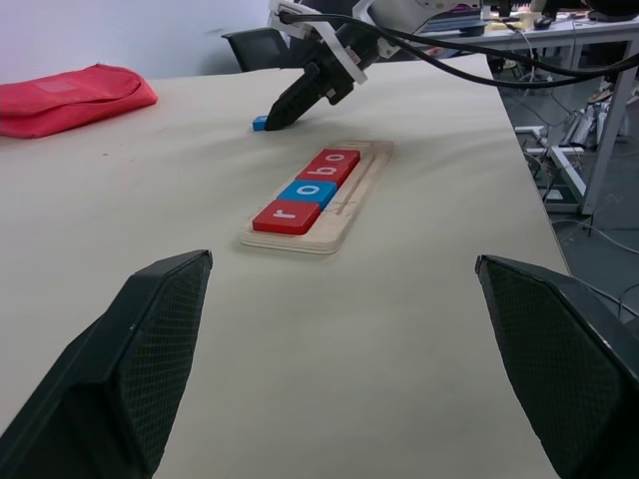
Give me the depth of the spot at (287, 227). (Unit: millimeters) Answer: Roughly 213 millimetres.
How far away does the spot at (359, 386) sit from the point where this was shot? (Unit: millimeters) Answer: Roughly 131 millimetres.
Say which is more distant from the camera: the spot at (70, 98) or the spot at (232, 243). Answer: The spot at (70, 98).
Is the spot at (265, 138) or the spot at (93, 332) the nearer one? Answer: The spot at (93, 332).
Estimate depth: the spot at (558, 297). (Unit: millimeters) Answer: Roughly 69 millimetres.
Any idea how far the spot at (265, 138) is from the spot at (70, 98)? (Unit: millimeters) Answer: Roughly 317 millimetres.
Based on this photo, what's the distance between the spot at (93, 332) and the spot at (558, 297)? (Unit: millimeters) Answer: Roughly 79 millimetres.
